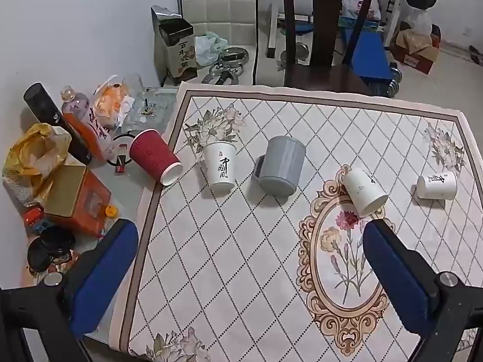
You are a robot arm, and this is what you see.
Starting above the grey mug, does the gripper need to move right in the image to reach the white paper cup at pixel 441,187?
A: yes
B: no
-> A
Would turning the camera left reduce the error in centring the white paper cup at pixel 441,187?
A: yes
B: no
-> B
Viewed from the camera, which direction does the red paper cup at pixel 149,149 move if it trades places with the grey mug: right or left?
A: left
B: right
-> B
If the image were mistakenly rotated a full 360 degrees, which side of centre would the orange box at pixel 77,201 land on, right or left?
A: left
B: right
-> A
Sorting detections by x ascending, would the red paper cup at pixel 149,149 come before or after an object sitting exactly at the image centre?
A: after
B: before
-> B
